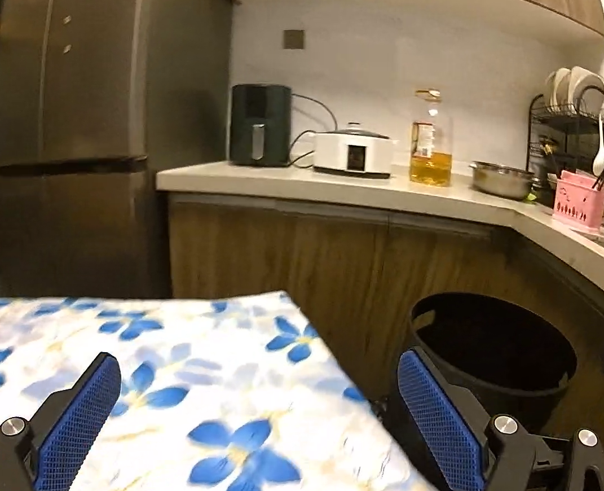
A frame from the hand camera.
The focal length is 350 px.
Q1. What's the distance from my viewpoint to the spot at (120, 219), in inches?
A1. 32.5 inches

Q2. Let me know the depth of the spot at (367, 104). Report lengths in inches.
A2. 50.8 inches

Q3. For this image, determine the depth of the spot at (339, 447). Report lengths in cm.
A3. 27.2 centimeters

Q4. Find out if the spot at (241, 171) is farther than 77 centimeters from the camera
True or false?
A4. true

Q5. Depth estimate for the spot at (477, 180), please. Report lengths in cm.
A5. 115.3 centimeters

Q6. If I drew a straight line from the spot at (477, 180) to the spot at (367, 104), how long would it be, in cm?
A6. 52.1 centimeters

